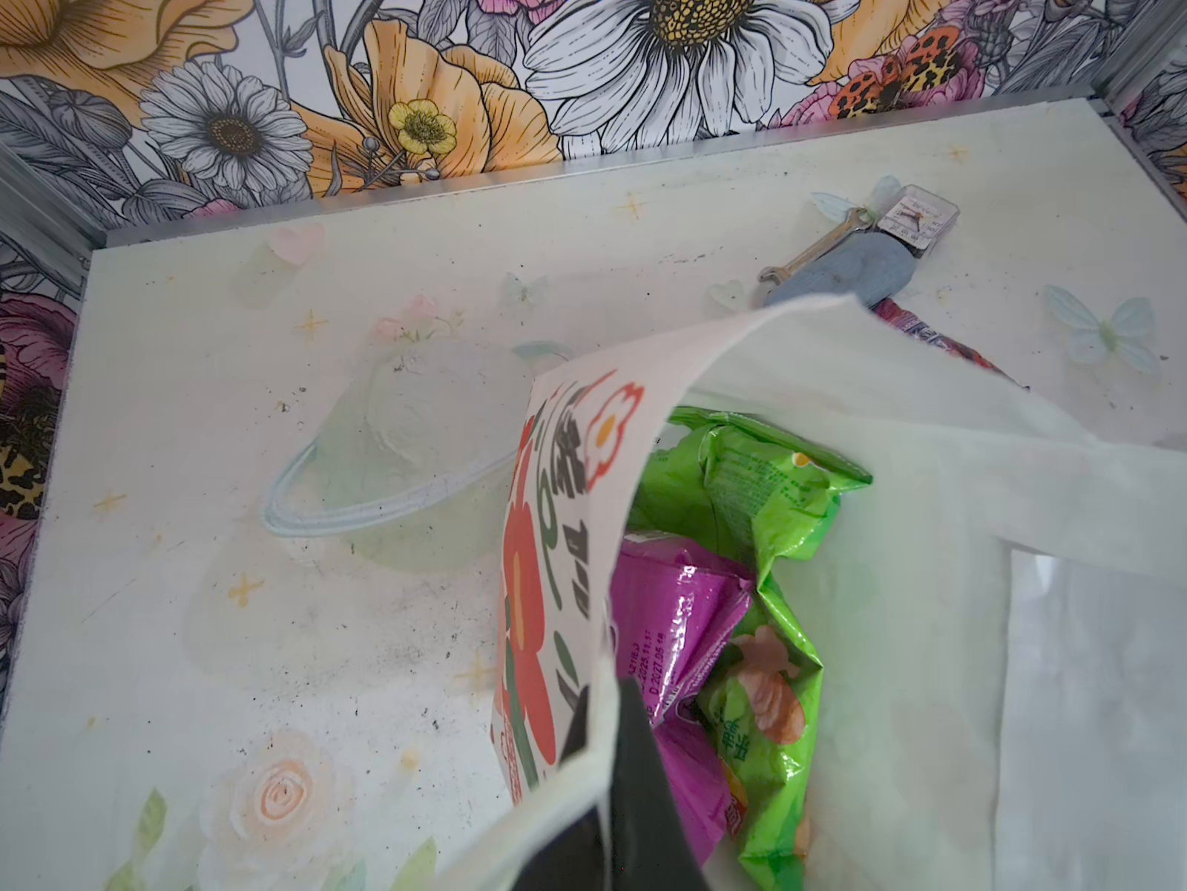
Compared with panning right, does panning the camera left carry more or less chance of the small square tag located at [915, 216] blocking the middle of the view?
Less
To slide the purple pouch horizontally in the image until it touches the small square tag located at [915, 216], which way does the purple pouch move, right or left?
Right
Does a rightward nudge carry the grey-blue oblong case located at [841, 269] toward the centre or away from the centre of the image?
Away from the centre
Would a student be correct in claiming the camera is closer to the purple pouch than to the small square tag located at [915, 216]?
Yes
